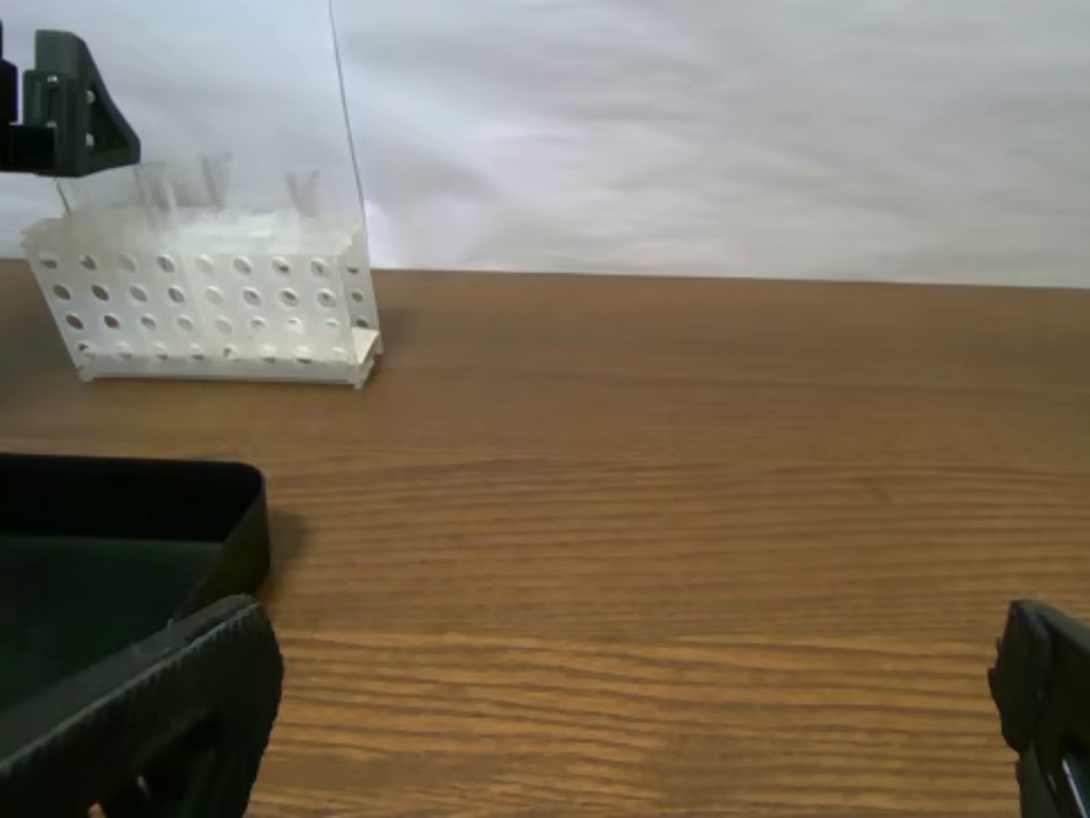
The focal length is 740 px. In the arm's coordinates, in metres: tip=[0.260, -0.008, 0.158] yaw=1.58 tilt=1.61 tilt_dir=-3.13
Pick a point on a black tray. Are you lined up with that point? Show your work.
Black tray: pixel (76, 548)
Going straight down, the gripper lands: below the picture
Gap right in the picture ≈ -0.263 m
Gap up in the picture ≈ 0.169 m
Picture right, in the arm's axes = (cos(yaw), sin(yaw)) = (cos(1.58), sin(1.58)) = (-0.009, 1.000)
Picture up, in the arm's axes = (-sin(yaw), cos(yaw)) = (-1.000, -0.009)
Move = gap right · picture right + gap up · picture up = -0.263 · (-0.009, 1.000) + 0.169 · (-1.000, -0.009) = (-0.167, -0.265) m
Goal = tip + move = (0.260, -0.008) + (-0.167, -0.265) = (0.093, -0.273) m
Distance to move = √((-0.167)² + (-0.265)²) = 0.313 m
Lined up (within 0.02 m)? 0.313 ≥ 0.02, so no
